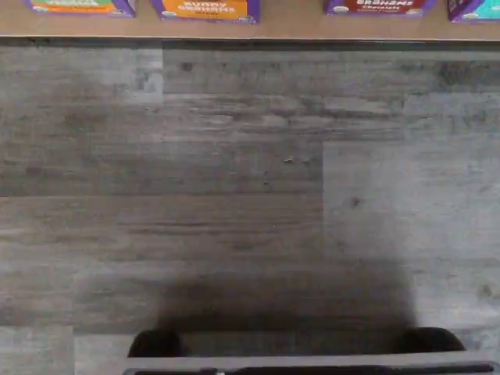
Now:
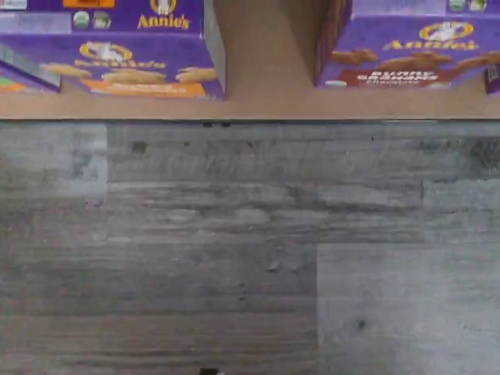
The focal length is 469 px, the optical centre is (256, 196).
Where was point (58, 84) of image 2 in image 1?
[134, 10]
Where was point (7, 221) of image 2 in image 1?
[85, 123]
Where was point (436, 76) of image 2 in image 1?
[412, 2]
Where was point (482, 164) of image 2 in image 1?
[447, 81]
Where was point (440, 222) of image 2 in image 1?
[415, 125]
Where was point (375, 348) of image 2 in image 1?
[366, 220]
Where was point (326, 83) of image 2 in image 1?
[334, 8]
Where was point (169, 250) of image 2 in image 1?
[210, 146]
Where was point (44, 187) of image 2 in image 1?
[114, 97]
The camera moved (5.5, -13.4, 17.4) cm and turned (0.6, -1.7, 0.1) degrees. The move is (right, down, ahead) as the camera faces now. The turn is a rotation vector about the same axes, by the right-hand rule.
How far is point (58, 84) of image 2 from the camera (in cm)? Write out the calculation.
In image 1: (134, 10)
Lens distortion: small
Corrected for the turn = (134, 10) rotated by (-0.6, 1.7, -0.1) degrees = (149, 17)
Disparity in x = 149 - 58 = 91 px
Pixels from centre = 149 - 256 = -107 px
Depth = (focal length * move right - pixels from centre * move ahead) / disparity = (469 * 5.5 - (-107) * 17.4) / 91 = (2579.5 - (-1861.8)) / 91 = 4441.3 / 91 = 48.8 cm
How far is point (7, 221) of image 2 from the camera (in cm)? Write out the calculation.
In image 1: (85, 123)
Lens distortion: small
Corrected for the turn = (85, 123) rotated by (-0.6, 1.7, -0.1) degrees = (101, 129)
Disparity in x = 101 - 7 = 94 px
Pixels from centre = 101 - 256 = -155 px
Depth = (focal length * move right - pixels from centre * move ahead) / disparity = (469 * 5.5 - (-155) * 17.4) / 94 = (2579.5 - (-2697)) / 94 = 5276.5 / 94 = 56.1 cm
